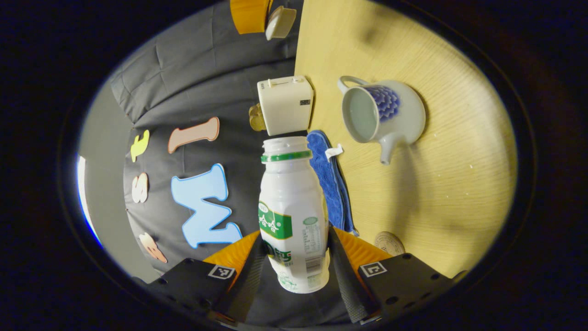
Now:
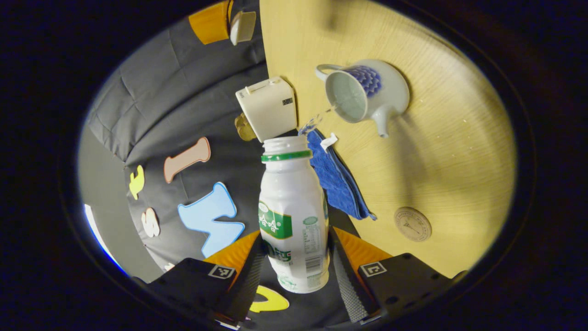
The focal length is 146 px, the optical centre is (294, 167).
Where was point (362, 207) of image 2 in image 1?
[348, 221]
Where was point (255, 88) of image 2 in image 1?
[277, 83]
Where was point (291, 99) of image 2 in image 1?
[309, 101]
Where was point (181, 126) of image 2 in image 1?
[197, 103]
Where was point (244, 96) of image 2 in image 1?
[264, 88]
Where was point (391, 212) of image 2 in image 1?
[373, 233]
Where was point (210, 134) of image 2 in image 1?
[223, 116]
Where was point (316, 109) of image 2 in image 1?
[331, 116]
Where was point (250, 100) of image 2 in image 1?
[269, 93]
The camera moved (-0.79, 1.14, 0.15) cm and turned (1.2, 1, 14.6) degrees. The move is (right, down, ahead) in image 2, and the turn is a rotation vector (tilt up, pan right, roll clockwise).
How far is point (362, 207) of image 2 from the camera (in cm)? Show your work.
Match in image 1: (348, 221)
Lens distortion: too large to triangulate
Depth by eye ~ 37.2 cm
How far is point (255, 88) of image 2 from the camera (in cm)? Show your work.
Match in image 1: (277, 83)
Lens distortion: too large to triangulate
Depth by eye ~ 37.3 cm
